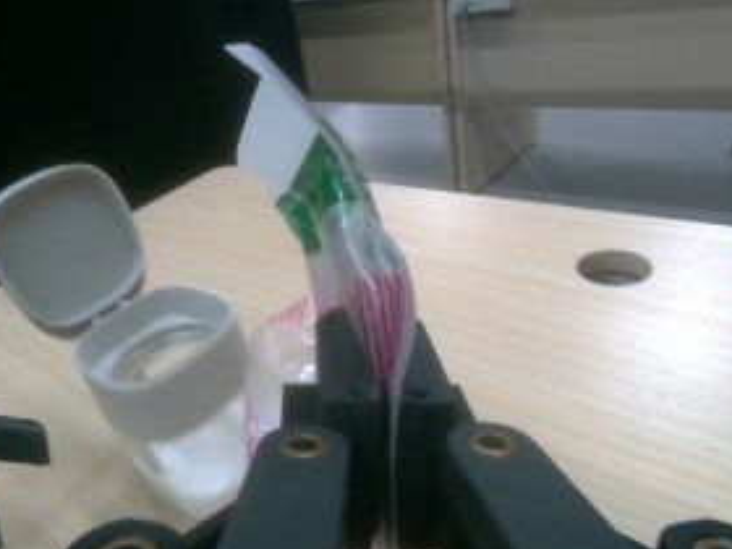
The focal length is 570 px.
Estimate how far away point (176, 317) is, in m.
0.317
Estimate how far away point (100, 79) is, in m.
0.956
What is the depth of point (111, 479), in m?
0.350
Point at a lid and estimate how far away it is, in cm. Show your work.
Position in the image: (56, 226)
Endpoints: (29, 176), (97, 314)
Apparent span = sqrt((97 - 29)^2 + (314 - 176)^2) = 154 px
Real span: about 8.0 cm
Depth = focal length * real span / apparent span = 570 * 8.0 / 154 = 29.6 cm
